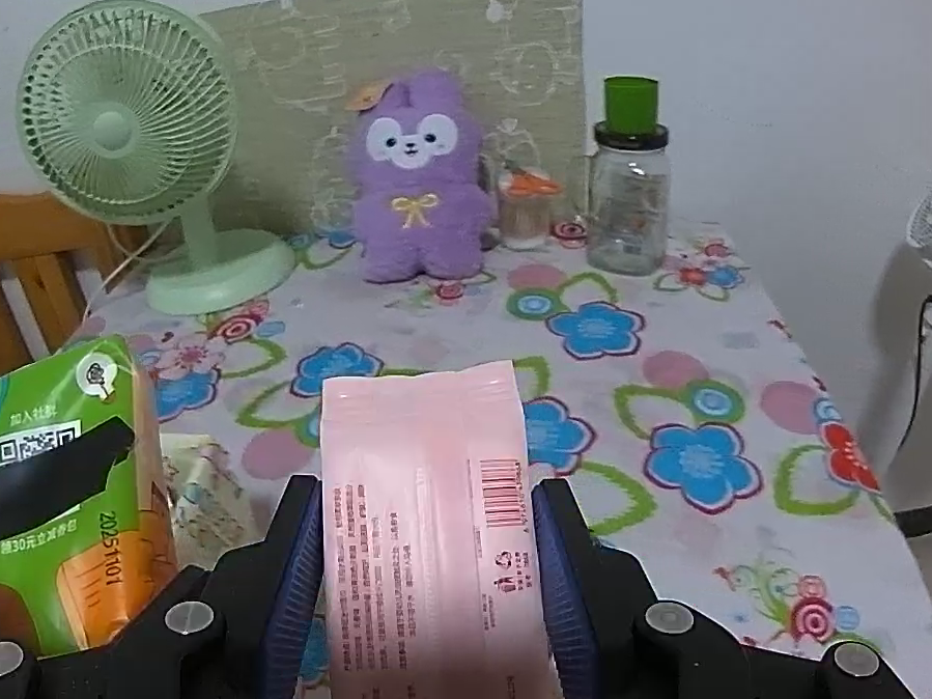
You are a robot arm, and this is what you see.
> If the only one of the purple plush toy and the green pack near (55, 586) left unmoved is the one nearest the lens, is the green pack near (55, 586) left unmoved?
Yes
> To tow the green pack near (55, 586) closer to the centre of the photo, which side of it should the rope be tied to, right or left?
Right
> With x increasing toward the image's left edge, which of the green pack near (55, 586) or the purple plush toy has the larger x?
The green pack
